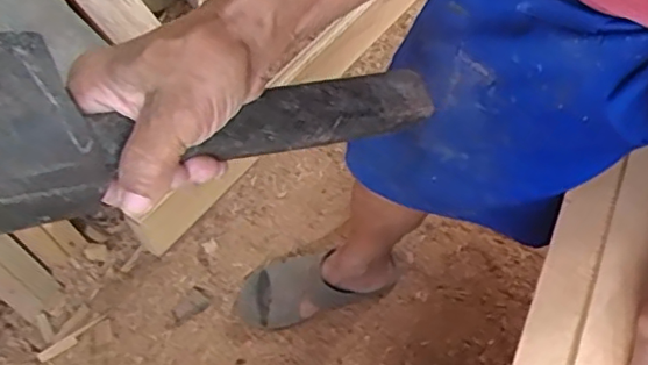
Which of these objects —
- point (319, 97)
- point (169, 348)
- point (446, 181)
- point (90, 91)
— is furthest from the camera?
point (169, 348)

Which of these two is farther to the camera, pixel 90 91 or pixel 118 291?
pixel 118 291

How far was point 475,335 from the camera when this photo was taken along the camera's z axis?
3.841 ft

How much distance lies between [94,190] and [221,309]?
0.885 m

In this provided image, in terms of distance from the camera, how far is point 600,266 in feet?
1.748

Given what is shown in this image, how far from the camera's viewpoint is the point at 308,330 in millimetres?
1181

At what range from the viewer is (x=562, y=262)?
540 mm

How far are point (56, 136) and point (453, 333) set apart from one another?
0.952 meters

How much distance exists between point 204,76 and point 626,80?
27.5 centimetres

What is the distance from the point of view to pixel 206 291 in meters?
1.181

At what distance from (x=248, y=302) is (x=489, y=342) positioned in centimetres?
42.7

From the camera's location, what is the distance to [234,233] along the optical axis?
1229 millimetres

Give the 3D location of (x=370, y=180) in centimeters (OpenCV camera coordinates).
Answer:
(5.3, -0.2, 75.6)

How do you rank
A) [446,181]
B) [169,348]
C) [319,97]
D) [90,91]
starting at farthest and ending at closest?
[169,348] → [446,181] → [319,97] → [90,91]

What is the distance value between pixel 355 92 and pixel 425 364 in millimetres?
787

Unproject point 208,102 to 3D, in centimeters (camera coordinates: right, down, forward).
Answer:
(-5.9, -4.1, 34.7)

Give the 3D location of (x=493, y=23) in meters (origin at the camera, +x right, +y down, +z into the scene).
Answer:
(0.138, -0.129, 0.534)

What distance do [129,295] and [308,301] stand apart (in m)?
0.310

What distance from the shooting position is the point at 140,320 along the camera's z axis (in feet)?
3.823

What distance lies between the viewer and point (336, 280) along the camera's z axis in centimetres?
116.7

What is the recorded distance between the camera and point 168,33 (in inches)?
13.73

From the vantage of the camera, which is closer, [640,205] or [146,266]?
[640,205]

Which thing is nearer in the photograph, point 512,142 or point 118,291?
point 512,142
